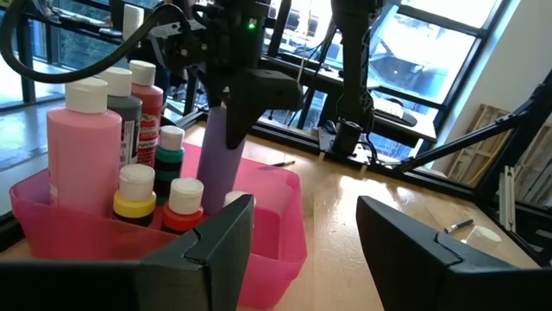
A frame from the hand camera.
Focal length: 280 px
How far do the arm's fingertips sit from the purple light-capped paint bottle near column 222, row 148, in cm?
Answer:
around 23.5 cm
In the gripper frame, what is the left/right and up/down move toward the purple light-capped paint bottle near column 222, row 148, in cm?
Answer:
7.7 cm left, 4.6 cm down
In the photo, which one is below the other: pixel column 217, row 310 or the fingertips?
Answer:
pixel column 217, row 310
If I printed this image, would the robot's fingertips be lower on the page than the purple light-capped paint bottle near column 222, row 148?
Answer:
yes
